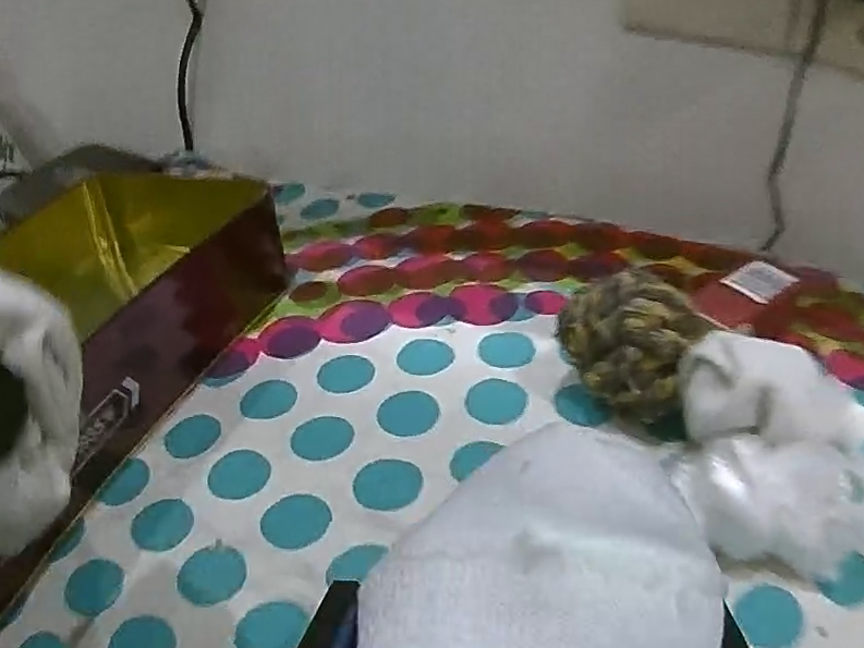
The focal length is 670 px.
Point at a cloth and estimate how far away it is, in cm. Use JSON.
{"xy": [563, 587], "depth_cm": 8.2}
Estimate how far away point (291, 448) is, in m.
0.243
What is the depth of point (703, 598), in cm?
8.3
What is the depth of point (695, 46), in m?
0.292
